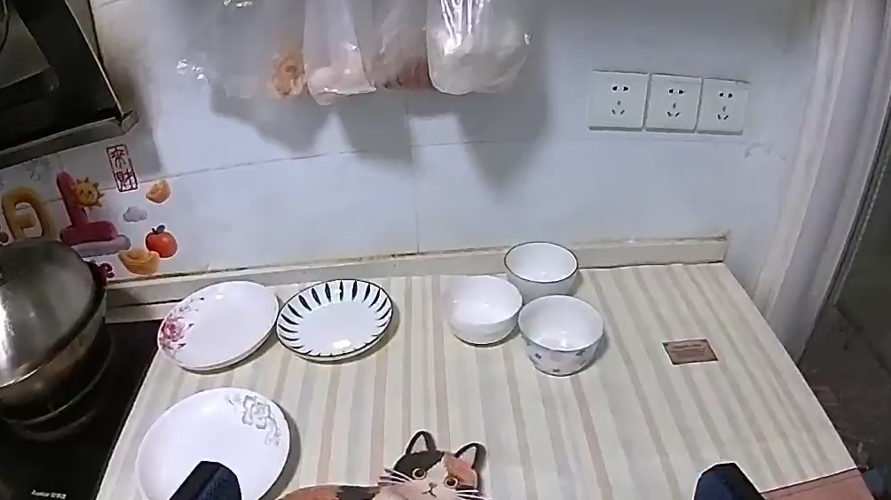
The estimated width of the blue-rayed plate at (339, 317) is 19 cm.
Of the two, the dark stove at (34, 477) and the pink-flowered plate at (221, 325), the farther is the pink-flowered plate.
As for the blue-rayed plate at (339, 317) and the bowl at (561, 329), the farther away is the blue-rayed plate.
